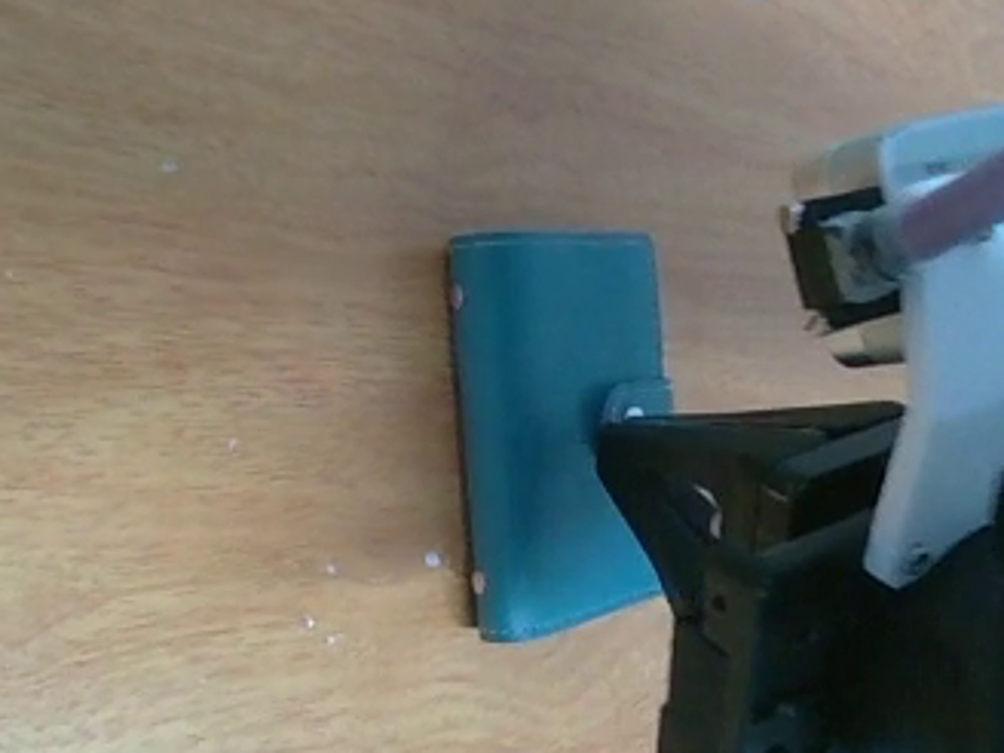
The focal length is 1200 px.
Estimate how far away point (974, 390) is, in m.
0.200
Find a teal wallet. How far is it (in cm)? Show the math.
Position in the image: (558, 329)
Endpoints: (550, 234), (582, 618)
Apparent span = √((582 − 550)² + (618 − 234)²) = 385 px
Physical span ≈ 10.1 cm
Depth = focal length × physical span ÷ apparent span = 1200 × 10.1 ÷ 385 = 31.5 cm
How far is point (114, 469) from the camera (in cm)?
24.2
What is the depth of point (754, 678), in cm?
21.0
